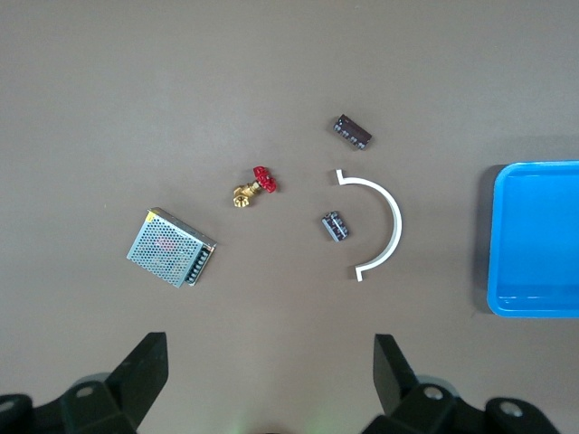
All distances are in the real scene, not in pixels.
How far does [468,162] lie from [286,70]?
0.344 m

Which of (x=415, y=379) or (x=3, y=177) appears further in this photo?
(x=3, y=177)

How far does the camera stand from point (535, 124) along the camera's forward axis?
1.885 ft

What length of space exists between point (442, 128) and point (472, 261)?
0.239 meters

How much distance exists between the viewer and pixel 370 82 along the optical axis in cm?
58.1

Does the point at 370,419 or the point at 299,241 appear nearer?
the point at 299,241

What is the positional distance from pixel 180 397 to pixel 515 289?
0.668 meters

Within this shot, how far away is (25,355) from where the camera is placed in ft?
2.311

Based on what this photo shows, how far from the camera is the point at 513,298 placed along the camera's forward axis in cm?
61.6

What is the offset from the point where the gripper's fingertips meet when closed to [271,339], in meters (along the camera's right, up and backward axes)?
(-0.029, -0.164, -0.502)

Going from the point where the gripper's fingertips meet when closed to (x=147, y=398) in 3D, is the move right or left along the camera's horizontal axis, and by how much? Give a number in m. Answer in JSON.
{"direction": "left", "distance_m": 0.045}

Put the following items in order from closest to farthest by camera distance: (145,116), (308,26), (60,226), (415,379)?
(415,379), (308,26), (145,116), (60,226)

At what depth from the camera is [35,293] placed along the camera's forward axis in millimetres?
681

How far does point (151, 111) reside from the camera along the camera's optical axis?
61.1cm

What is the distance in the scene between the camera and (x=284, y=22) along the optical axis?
574mm

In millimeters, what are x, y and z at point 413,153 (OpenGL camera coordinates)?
(207, 115, -595)

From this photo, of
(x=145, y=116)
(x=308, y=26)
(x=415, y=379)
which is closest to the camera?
(x=415, y=379)

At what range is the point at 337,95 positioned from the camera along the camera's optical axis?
58.7 cm

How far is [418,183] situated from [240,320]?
16.10 inches

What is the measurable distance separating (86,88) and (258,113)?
30.8 cm

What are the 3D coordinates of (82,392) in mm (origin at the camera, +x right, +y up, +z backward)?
(-63, -52, -104)

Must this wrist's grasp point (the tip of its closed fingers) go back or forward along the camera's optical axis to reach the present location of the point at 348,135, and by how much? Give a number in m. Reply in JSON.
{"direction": "forward", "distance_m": 0.407}

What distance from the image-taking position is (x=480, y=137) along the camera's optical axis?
58.4 cm

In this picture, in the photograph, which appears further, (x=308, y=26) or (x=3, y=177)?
(x=3, y=177)

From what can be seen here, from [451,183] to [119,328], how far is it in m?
0.676

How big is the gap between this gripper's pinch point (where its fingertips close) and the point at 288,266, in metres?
0.477

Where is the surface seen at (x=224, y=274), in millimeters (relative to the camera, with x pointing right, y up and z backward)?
(-125, -99, -651)
